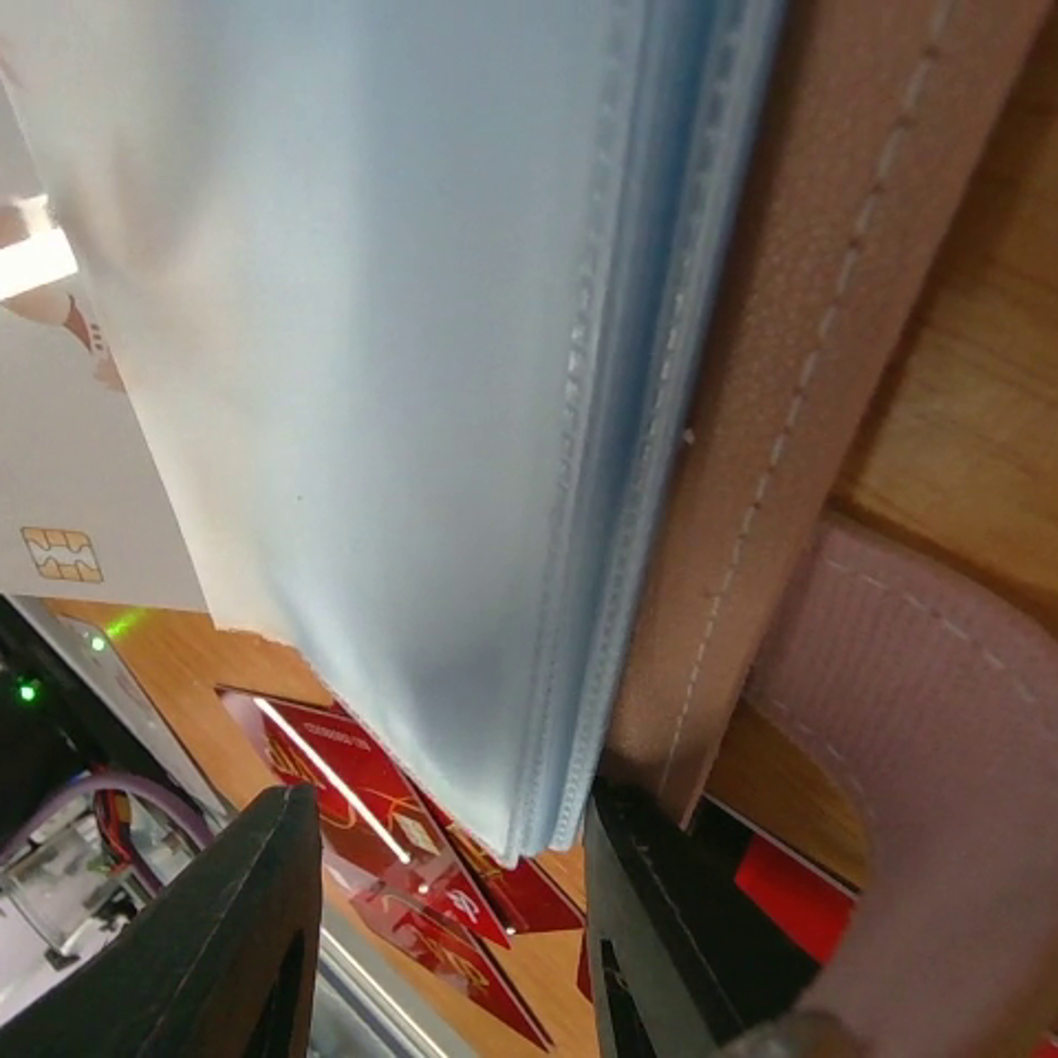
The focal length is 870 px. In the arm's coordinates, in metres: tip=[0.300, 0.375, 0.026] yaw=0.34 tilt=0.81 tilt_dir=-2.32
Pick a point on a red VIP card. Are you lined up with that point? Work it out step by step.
Red VIP card: at (441, 946)
Spot straight below the gripper: (486, 796)
Error right in the image ≈ -0.022 m
Error up in the image ≈ -0.128 m
Image right, in the arm's axes = (cos(yaw), sin(yaw)) = (cos(0.34), sin(0.34)) = (0.943, 0.333)
Image up, in the arm's axes = (-sin(yaw), cos(yaw)) = (-0.333, 0.943)
Move = error right × image right + error up × image up = -0.022 × (0.943, 0.333) + (-0.128) × (-0.333, 0.943) = (0.022, -0.128) m
New position = tip + move = (0.300, 0.375) + (0.022, -0.128) = (0.322, 0.247) m
Distance to move = √(0.022² + (-0.128)²) = 0.130 m
Lined up (within 0.02 m)? 0.130 ≥ 0.02, so no
